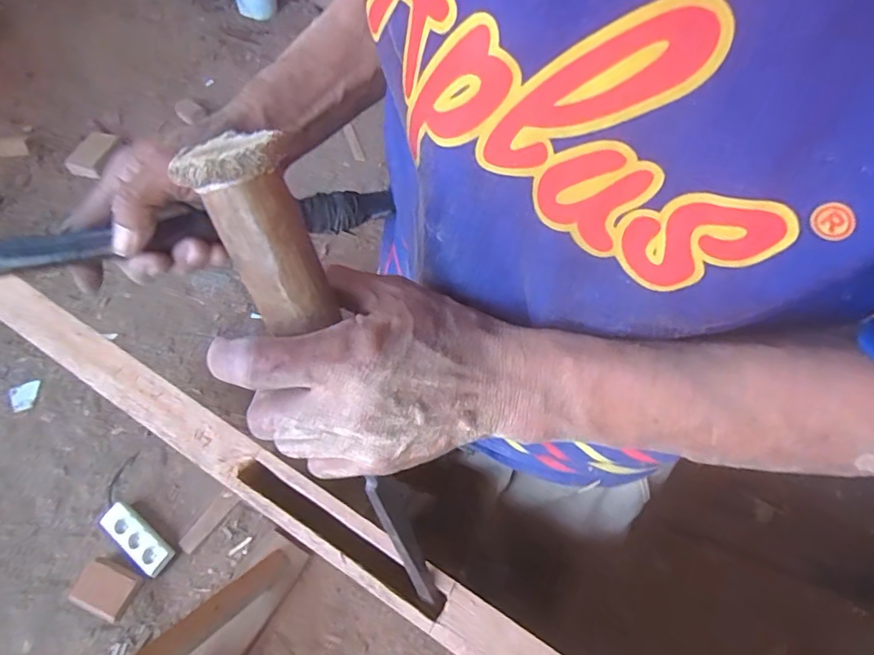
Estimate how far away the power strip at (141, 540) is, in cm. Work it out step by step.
Opposite edges: (107, 509), (165, 568)
True size ~ 17.8 cm
Size in pixels = sqrt((165 - 107)**2 + (568 - 509)**2) = 83 px
Focal length ~ 540 px
Distance from the camera = focal length * true size / size in pixels = 540 * 17.8 / 83 = 115.8 cm
